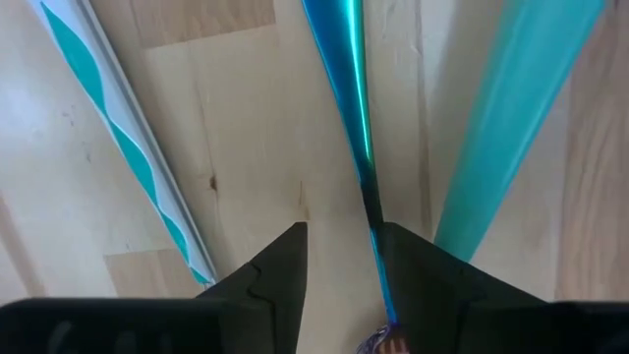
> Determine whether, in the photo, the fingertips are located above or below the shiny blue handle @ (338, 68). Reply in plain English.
The fingertips appear below the shiny blue handle @ (338, 68) in the photo.
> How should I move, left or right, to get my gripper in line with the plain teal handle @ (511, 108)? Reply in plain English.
With respect to the fingers, the plain teal handle @ (511, 108) is located on the right.
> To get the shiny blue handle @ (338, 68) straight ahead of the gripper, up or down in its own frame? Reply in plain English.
For pointing at the shiny blue handle @ (338, 68), the required vertical shift in the gripper frame is up.
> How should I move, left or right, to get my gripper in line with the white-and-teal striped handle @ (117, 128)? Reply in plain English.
With respect to the fingers, the white-and-teal striped handle @ (117, 128) is located on the left.
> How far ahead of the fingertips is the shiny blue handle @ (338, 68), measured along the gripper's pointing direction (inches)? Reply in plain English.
The shiny blue handle @ (338, 68) lies ahead of the gripper tips, along the gripper axis, by 0.4 in.
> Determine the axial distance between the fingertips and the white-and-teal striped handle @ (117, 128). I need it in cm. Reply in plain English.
The gripper's remaining advance to be level with the white-and-teal striped handle @ (117, 128) is 1.0 cm.
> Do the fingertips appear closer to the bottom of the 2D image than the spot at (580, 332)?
No.
